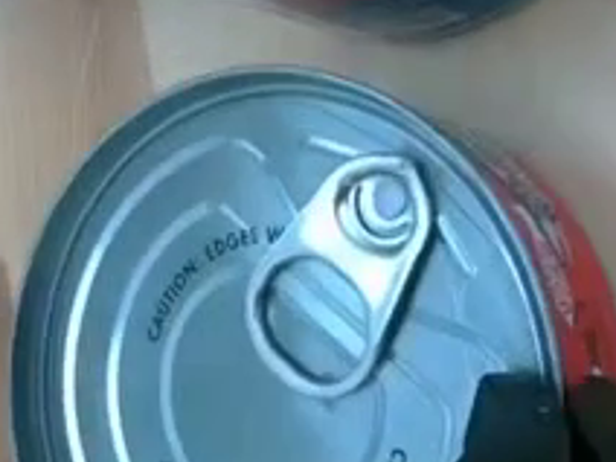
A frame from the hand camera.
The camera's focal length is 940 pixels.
<question>I want to know how far the surface at (225, 62) is from the camera. [centimeters] Round it. Number only.</question>
<answer>16</answer>
<question>Please report the distance between the lens and the surface at (161, 196). [centimeters] Round it. Number only.</question>
<answer>13</answer>
<question>Is the surface at (45, 338) nearer to the point the photo was taken from than the surface at (27, 114)?</question>
<answer>yes</answer>
<question>Please report the distance between the lens and the surface at (201, 257). [centimeters] Round it. Number only.</question>
<answer>13</answer>
<question>So how far away from us is the surface at (472, 138) in this picture (centimeters)? Round it. Number only.</question>
<answer>12</answer>
